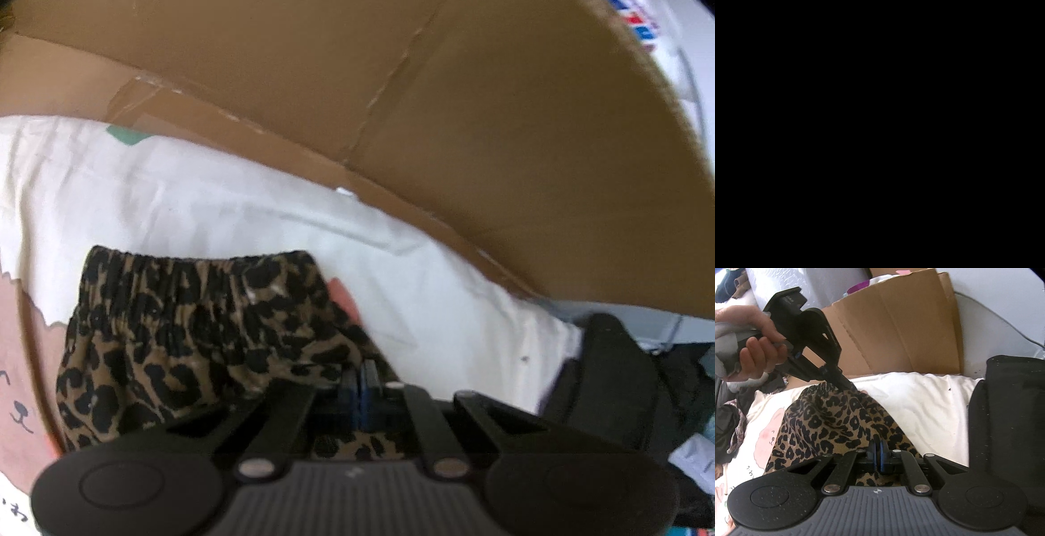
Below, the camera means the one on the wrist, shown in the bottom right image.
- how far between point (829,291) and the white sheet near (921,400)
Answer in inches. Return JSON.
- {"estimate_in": 19.4}
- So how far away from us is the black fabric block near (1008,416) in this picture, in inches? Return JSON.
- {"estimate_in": 5.2}
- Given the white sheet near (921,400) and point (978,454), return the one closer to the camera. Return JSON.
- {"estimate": "point (978,454)"}
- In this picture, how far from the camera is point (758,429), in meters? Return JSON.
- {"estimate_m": 0.395}
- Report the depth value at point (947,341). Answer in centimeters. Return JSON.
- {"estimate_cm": 24.9}
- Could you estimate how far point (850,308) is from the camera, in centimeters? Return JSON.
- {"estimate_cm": 27.7}
